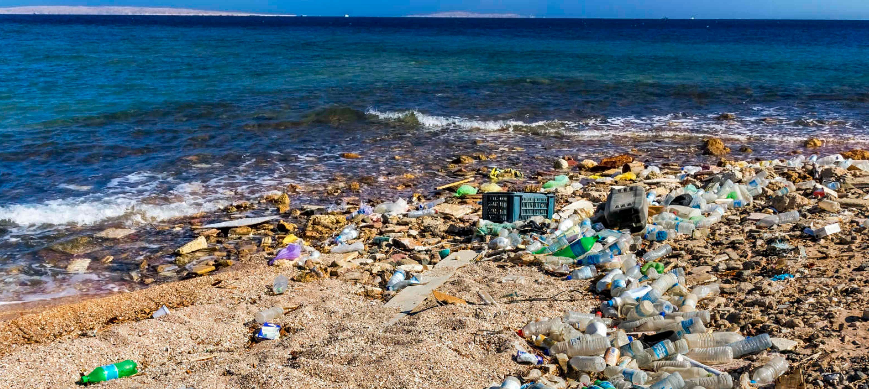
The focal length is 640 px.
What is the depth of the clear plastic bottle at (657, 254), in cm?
528.5
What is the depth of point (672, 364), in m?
3.35
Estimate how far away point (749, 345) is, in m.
3.45
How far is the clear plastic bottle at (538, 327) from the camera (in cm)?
391.8
